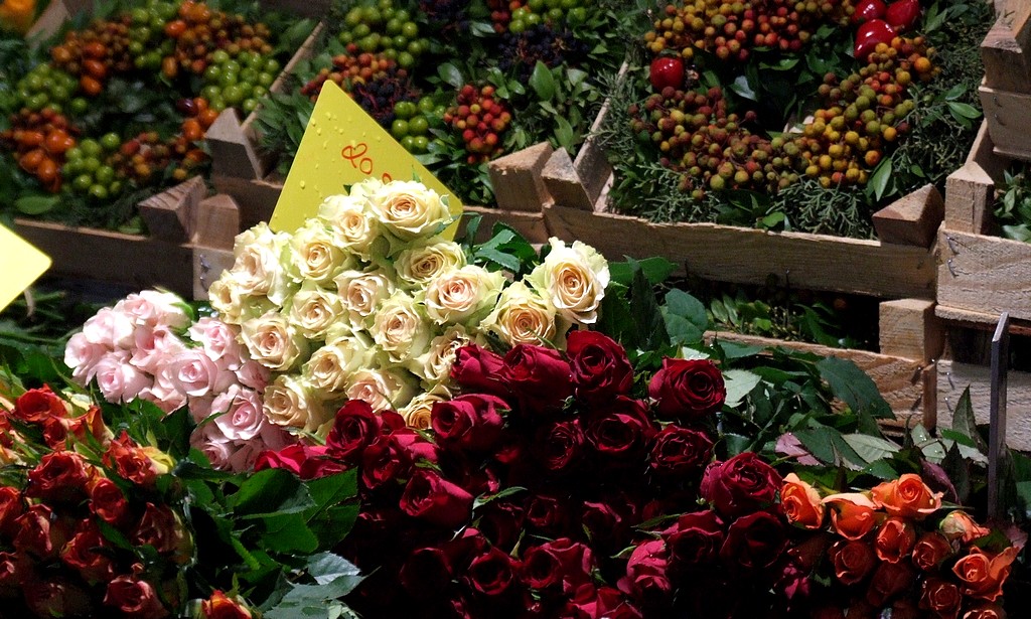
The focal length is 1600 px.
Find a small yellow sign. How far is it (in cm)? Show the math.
Pixel: (345, 160)
Endpoints: (290, 170), (410, 153)
Size in pixels = √((410 - 290)² + (170 - 153)²) = 121 px
True size ≈ 10.0 cm
Depth = focal length × true size / size in pixels = 1600 × 10.0 / 121 = 132.2 cm
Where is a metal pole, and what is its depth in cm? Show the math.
Pixel: (998, 417)
Endpoints: (994, 520), (1002, 312)
Size in pixels = √((1002 - 994)² + (520 - 312)²) = 208 px
True size ≈ 12.7 cm
Depth = focal length × true size / size in pixels = 1600 × 12.7 / 208 = 97.7 cm
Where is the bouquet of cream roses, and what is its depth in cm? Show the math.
Pixel: (386, 304)
Endpoints: (222, 319), (605, 282)
Size in pixels = √((605 - 222)² + (319 - 282)²) = 385 px
True size ≈ 28.4 cm
Depth = focal length × true size / size in pixels = 1600 × 28.4 / 385 = 118.0 cm
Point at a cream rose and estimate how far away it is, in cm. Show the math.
Pixel: (572, 280)
Endpoints: (553, 237), (592, 323)
Size in pixels = √((592 - 553)² + (323 - 237)²) = 94 px
True size ≈ 6.7 cm
Depth = focal length × true size / size in pixels = 1600 × 6.7 / 94 = 114.0 cm
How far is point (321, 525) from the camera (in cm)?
102.4
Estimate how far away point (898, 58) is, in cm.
172.3
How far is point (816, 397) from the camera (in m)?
1.213
